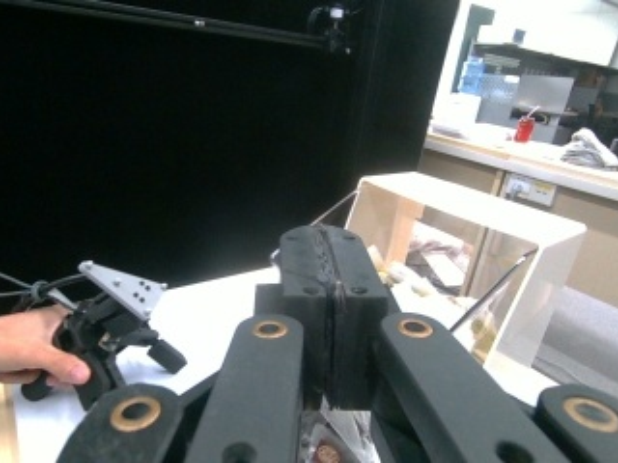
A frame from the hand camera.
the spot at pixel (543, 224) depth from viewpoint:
27.4 centimetres
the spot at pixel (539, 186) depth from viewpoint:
155.6 centimetres
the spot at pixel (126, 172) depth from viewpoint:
129.2 centimetres
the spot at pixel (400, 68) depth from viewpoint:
139.4 centimetres
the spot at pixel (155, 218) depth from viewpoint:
141.9 centimetres
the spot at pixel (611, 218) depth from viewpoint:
143.2 centimetres
